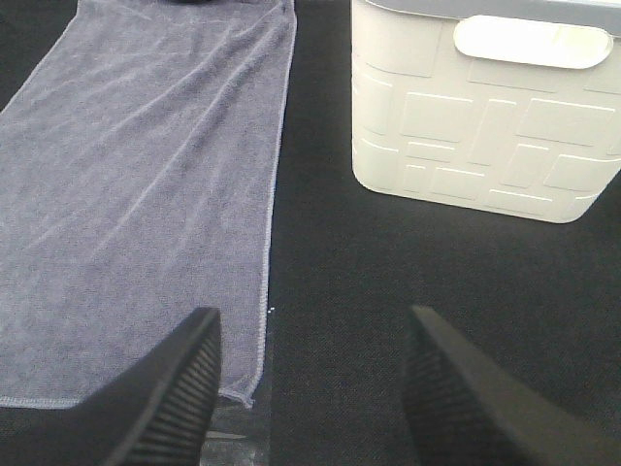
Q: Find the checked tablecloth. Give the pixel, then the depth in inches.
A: Not in this picture
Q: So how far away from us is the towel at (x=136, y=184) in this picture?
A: 18.6 inches
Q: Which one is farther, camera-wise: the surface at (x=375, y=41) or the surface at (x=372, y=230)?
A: The surface at (x=372, y=230)
